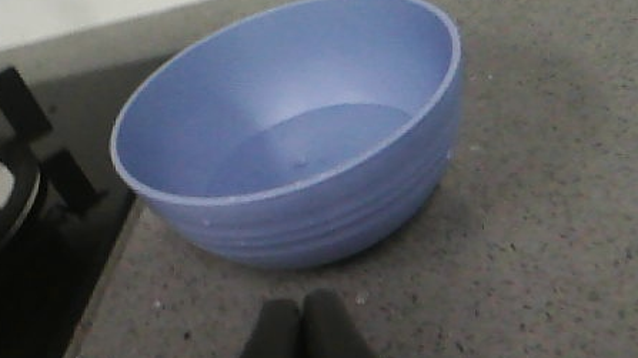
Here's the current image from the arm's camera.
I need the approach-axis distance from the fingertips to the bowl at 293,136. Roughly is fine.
About 23 centimeters.
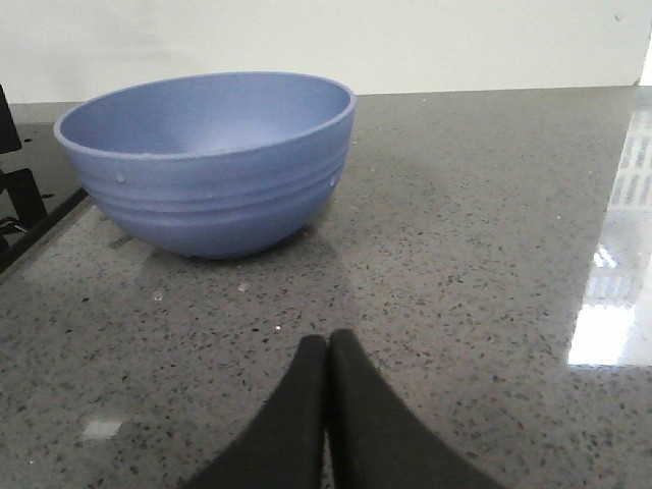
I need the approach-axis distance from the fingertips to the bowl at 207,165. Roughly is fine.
About 9 centimeters.
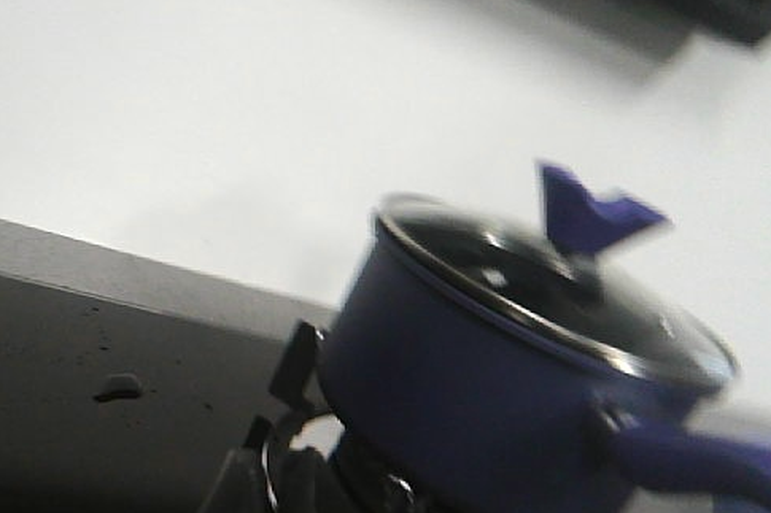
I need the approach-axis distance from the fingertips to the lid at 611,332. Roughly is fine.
About 17 centimeters.
